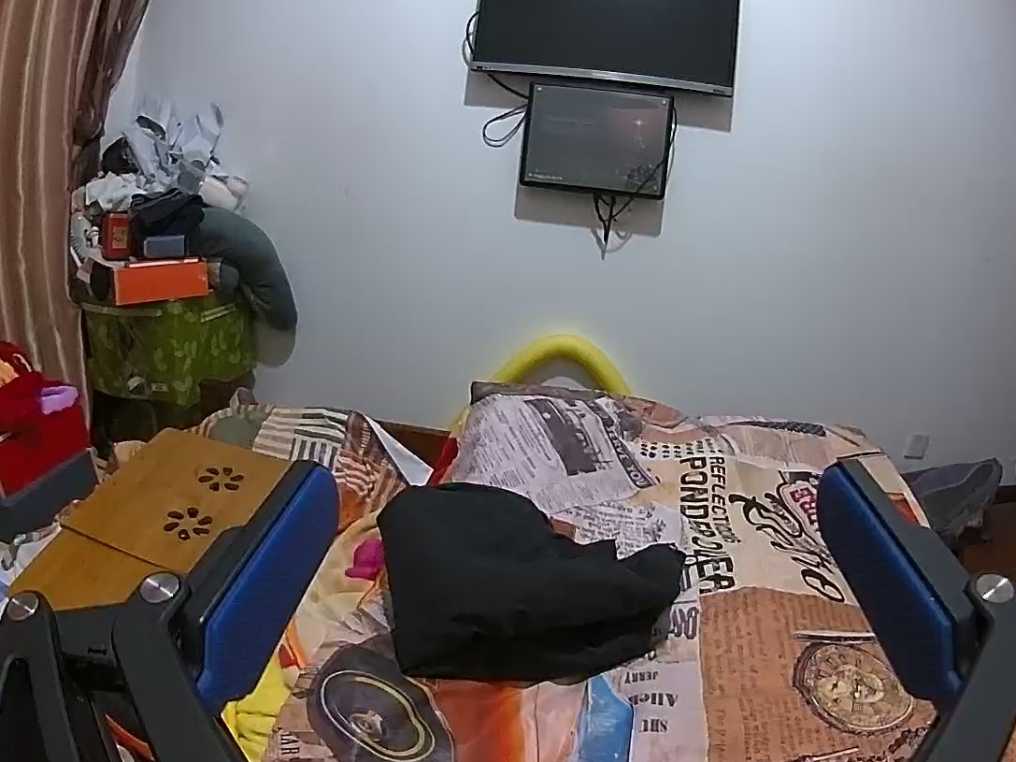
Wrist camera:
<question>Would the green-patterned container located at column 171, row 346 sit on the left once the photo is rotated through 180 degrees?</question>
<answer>no</answer>
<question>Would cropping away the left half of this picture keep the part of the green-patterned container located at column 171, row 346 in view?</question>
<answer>no</answer>
